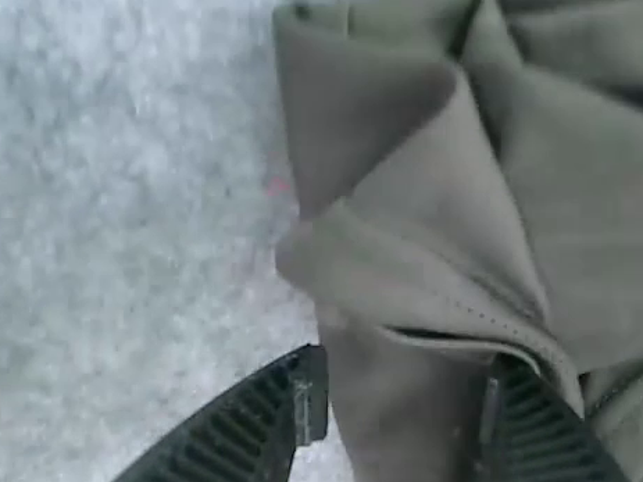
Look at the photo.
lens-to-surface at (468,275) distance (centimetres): 12.7
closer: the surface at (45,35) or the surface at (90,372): surface at (45,35)
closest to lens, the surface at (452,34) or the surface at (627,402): surface at (452,34)
